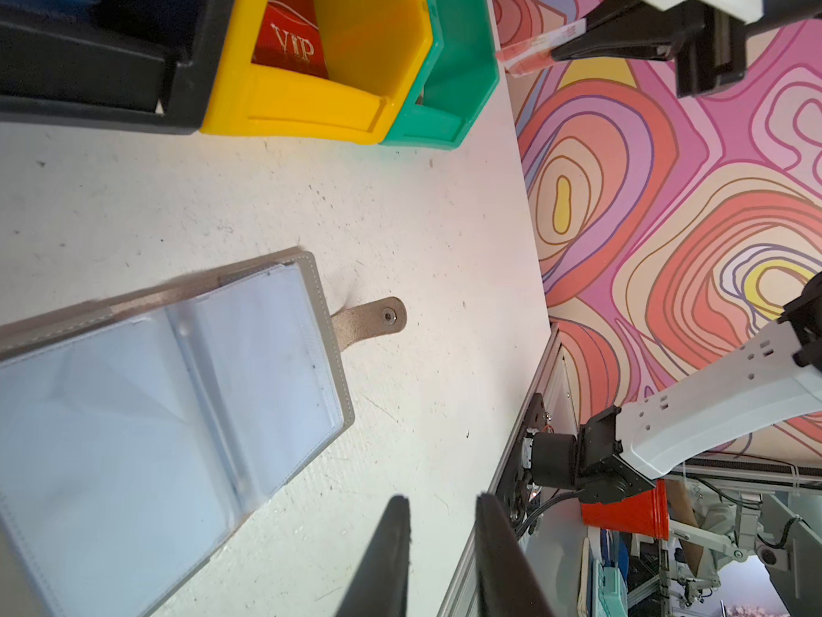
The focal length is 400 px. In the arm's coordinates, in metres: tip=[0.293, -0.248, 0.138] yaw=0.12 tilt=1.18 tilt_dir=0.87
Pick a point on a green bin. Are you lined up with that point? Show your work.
Green bin: at (457, 78)
Going straight down, the gripper lands at: (165, 474)
Offset right in the picture ≈ 0.172 m
Offset up in the picture ≈ 0.270 m
Picture right, in the arm's axes = (cos(yaw), sin(yaw)) = (cos(0.12), sin(0.12)) = (0.993, 0.120)
Picture up, in the arm's axes = (-sin(yaw), cos(yaw)) = (-0.120, 0.993)
Move = offset right × picture right + offset up × picture up = 0.172 × (0.993, 0.120) + 0.270 × (-0.120, 0.993) = (0.138, 0.289) m
Goal = tip + move = (0.293, -0.248) + (0.138, 0.289) = (0.431, 0.041) m
Distance to move = √(0.138² + 0.289²) = 0.320 m
Lined up (within 0.02 m)? 0.320 ≥ 0.02, so no
